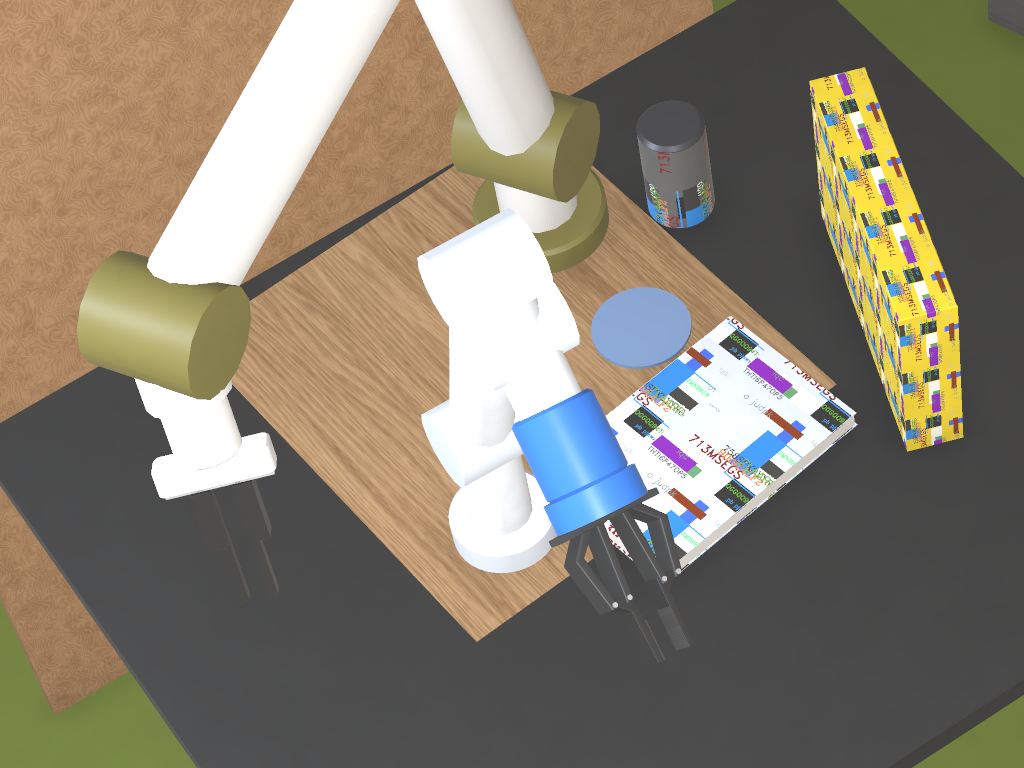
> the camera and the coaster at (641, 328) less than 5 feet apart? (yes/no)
no
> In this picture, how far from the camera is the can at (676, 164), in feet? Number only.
10.4
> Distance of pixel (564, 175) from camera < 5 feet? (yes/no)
no
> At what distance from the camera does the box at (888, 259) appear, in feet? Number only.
9.7
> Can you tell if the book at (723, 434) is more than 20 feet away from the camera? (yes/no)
no
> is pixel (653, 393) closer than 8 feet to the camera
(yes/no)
no
